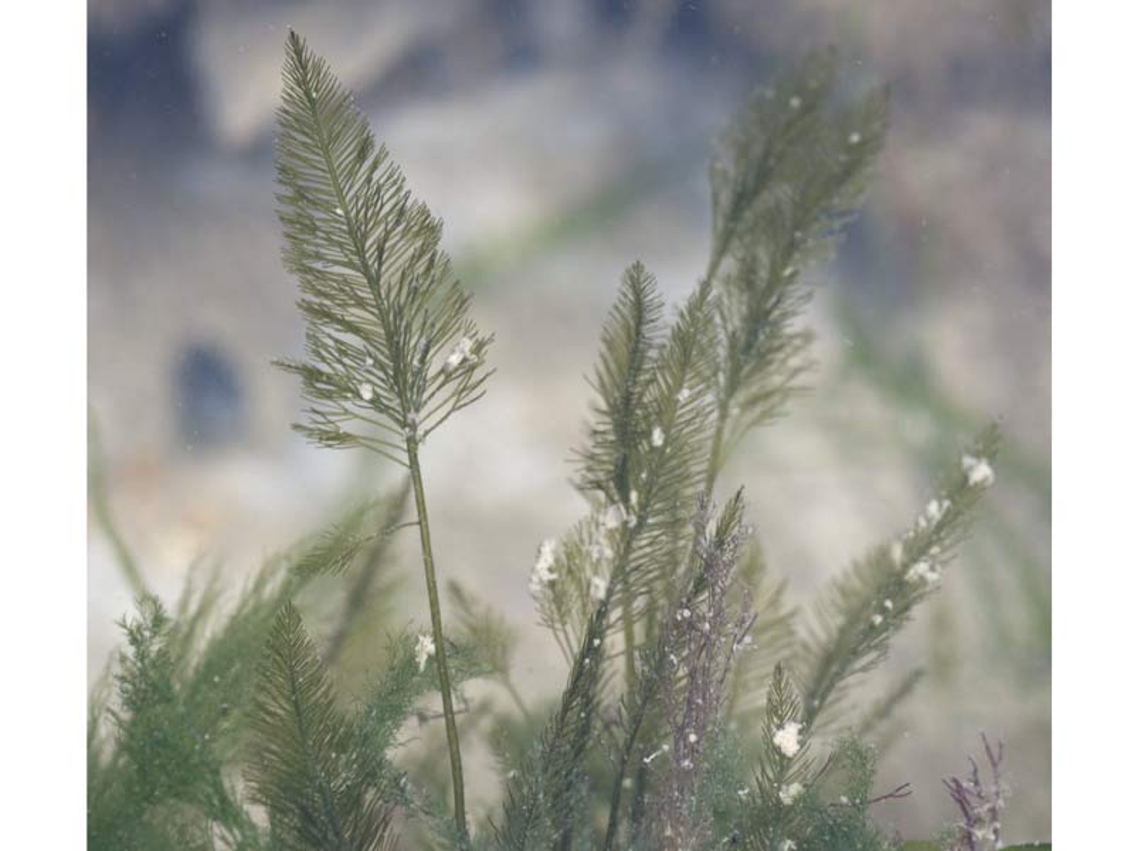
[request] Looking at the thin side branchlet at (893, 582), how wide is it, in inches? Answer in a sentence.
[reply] In reality, the thin side branchlet at (893, 582) is 0.4 inches wide.
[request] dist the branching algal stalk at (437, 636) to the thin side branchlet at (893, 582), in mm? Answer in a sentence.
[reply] Going straight from the branching algal stalk at (437, 636) to the thin side branchlet at (893, 582) covers 69 millimetres.
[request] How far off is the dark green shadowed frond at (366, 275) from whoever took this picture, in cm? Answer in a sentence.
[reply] The range from the camera to the dark green shadowed frond at (366, 275) is 29.5 centimetres.
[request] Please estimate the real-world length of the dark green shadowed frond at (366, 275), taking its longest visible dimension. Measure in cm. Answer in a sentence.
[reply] The physical length of the dark green shadowed frond at (366, 275) comes to roughly 6.3 centimetres.
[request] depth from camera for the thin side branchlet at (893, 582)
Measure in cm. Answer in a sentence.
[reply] The distance from the camera to the thin side branchlet at (893, 582) is 31.2 centimetres.
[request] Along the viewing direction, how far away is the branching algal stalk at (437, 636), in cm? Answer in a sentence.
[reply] The branching algal stalk at (437, 636) lies at roughly 29.8 centimetres from the camera.
